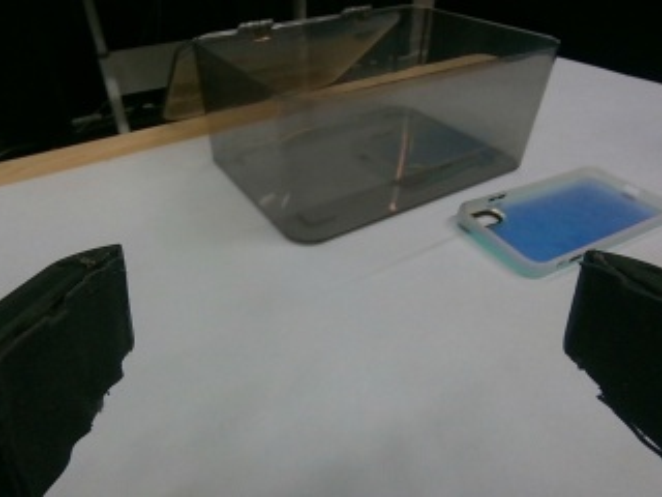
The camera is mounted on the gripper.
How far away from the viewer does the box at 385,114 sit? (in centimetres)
26.8
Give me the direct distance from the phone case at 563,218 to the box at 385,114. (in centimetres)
15.6
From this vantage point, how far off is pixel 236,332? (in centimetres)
23.8
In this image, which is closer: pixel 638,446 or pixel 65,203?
pixel 638,446
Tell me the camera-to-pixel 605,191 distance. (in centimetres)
35.8
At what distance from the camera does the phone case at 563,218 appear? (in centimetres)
32.7
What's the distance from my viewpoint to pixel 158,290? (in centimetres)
26.1
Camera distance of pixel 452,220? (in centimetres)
32.5
